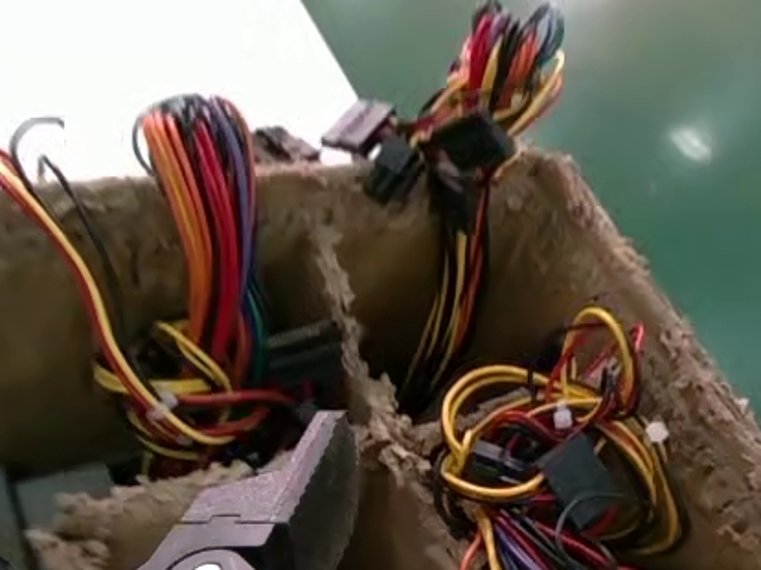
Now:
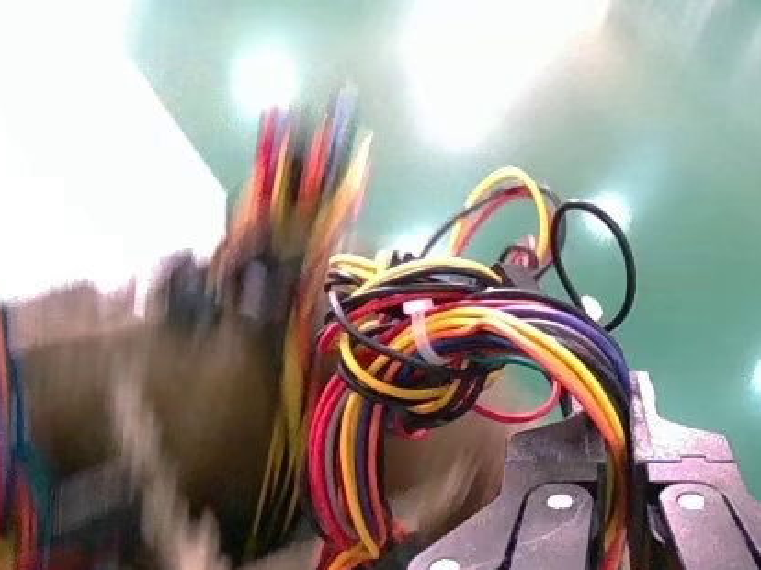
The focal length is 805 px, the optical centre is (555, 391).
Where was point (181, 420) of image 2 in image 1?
[361, 273]
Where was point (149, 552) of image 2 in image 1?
[345, 393]
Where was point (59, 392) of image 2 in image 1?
[272, 231]
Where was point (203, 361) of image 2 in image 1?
[391, 220]
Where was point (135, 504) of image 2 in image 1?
[334, 341]
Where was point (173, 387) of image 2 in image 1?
[362, 241]
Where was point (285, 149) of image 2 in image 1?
[507, 26]
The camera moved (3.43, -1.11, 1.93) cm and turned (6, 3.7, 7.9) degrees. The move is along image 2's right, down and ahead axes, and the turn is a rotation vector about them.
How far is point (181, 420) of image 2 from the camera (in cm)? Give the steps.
Same point in image 1: (361, 273)
Lens distortion: small
Corrected for the turn = (361, 273) rotated by (-6, -3.7, -7.9) degrees = (298, 388)
Shift in x = 298 - 181 = 117 px
Pixels from centre = 298 - 555 = -257 px
Depth = (focal length × move right - pixels from centre × move ahead) / shift = (805 × 3.43 - (-257) × 1.93) / 117 = (2761.15 - (-496.01)) / 117 = 3257.16 / 117 = 27.8 cm
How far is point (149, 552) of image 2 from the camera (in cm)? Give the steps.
Same point in image 1: (345, 393)
Lens distortion: small
Corrected for the turn = (345, 393) rotated by (-6, -3.7, -7.9) degrees = (295, 512)
Shift in x = 295 - 149 = 146 px
Pixels from centre = 295 - 555 = -260 px
Depth = (focal length × move right - pixels from centre × move ahead) / shift = (805 × 3.43 - (-260) × 1.93) / 146 = (2761.15 - (-501.8)) / 146 = 3262.95 / 146 = 22.3 cm
